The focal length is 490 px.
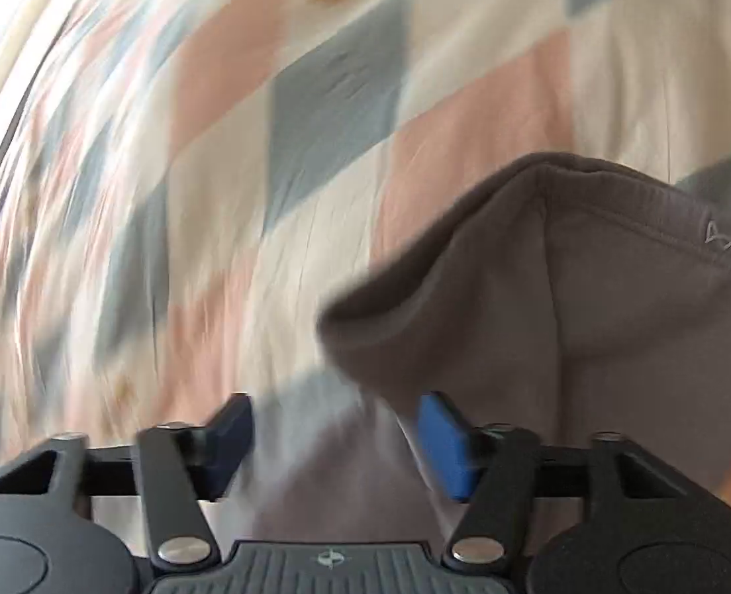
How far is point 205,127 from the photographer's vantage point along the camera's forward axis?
0.433m

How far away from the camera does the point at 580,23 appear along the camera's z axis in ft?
0.879

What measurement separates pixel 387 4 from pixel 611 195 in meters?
0.250

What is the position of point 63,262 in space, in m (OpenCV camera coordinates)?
(-0.447, -0.051, 0.643)

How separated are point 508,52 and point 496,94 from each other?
3.4 cm

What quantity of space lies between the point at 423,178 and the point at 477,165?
37 mm

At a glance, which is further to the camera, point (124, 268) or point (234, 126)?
point (124, 268)

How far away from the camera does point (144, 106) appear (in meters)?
0.522

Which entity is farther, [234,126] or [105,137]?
[105,137]

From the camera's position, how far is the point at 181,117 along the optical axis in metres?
0.450

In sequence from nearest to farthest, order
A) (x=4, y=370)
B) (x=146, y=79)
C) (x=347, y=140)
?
1. (x=347, y=140)
2. (x=146, y=79)
3. (x=4, y=370)

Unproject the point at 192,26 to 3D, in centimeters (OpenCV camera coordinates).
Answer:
(-18.4, -29.7, 46.3)

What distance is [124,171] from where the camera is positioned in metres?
0.550

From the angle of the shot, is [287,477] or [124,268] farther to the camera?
[124,268]

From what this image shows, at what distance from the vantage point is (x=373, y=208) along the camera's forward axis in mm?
331

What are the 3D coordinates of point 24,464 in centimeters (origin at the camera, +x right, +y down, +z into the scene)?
(-6.3, 3.2, 7.3)

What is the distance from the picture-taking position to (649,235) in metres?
0.224

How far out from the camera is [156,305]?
1.534 ft

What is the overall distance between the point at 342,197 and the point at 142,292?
25.7 centimetres

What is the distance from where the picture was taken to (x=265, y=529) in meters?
0.323

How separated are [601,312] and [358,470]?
0.544 feet

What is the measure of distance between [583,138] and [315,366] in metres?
0.224

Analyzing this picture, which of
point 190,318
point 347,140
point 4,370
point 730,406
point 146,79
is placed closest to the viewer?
point 730,406
